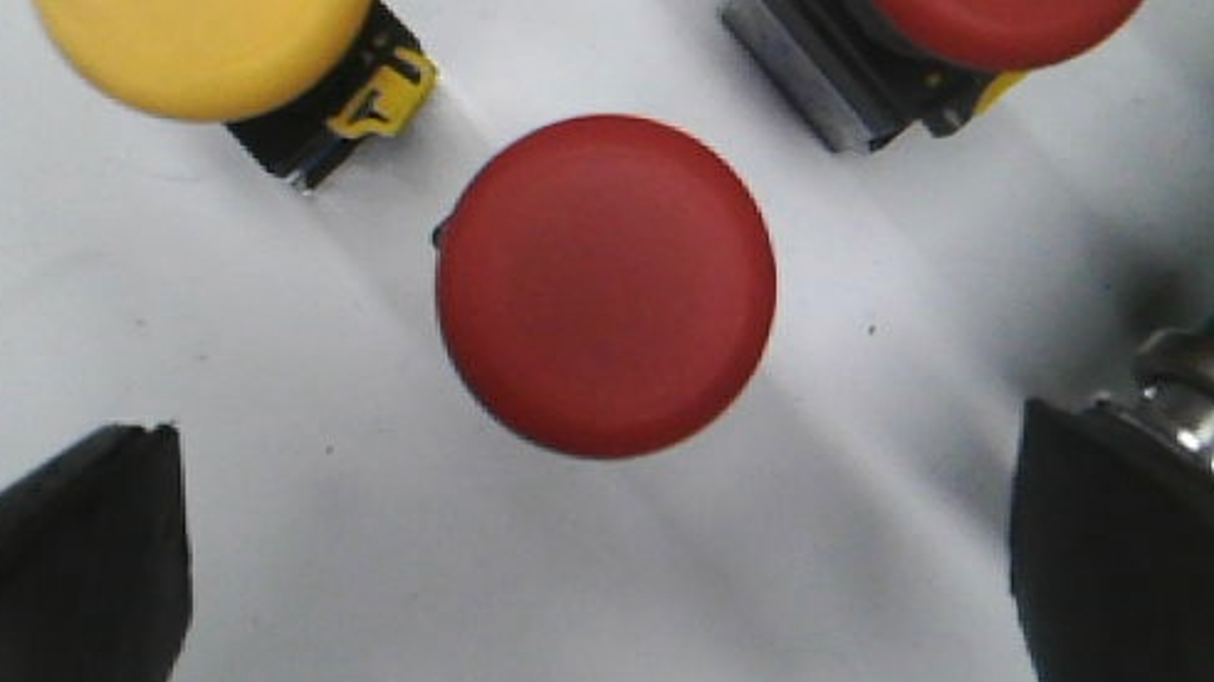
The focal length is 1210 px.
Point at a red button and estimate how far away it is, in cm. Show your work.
Pixel: (604, 275)
Endpoints: (607, 117), (607, 455)
Span in the image = 455 - 117 = 338 px
Real span ~ 3.8 cm
Distance from the camera = focal length * real span / span in the image = 1210 * 3.8 / 338 = 13.6 cm
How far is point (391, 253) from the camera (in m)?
0.205
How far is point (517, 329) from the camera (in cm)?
13.3
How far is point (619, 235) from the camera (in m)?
0.135
